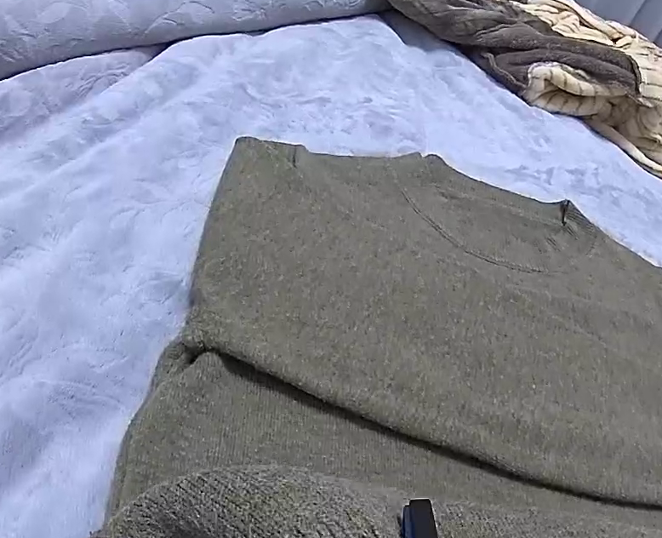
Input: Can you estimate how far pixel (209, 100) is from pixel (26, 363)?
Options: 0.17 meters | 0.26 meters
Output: 0.26 meters
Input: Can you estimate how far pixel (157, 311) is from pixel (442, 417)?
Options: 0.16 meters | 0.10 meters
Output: 0.16 meters
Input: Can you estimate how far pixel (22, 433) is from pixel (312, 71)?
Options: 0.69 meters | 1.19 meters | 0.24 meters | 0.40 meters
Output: 0.40 meters
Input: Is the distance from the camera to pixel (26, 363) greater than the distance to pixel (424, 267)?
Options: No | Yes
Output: No
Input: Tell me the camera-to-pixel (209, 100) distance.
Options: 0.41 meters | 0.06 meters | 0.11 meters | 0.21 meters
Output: 0.41 meters
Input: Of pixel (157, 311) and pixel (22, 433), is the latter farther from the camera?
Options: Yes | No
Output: No
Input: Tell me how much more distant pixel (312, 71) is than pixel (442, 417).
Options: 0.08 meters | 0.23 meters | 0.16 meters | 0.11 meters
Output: 0.23 meters
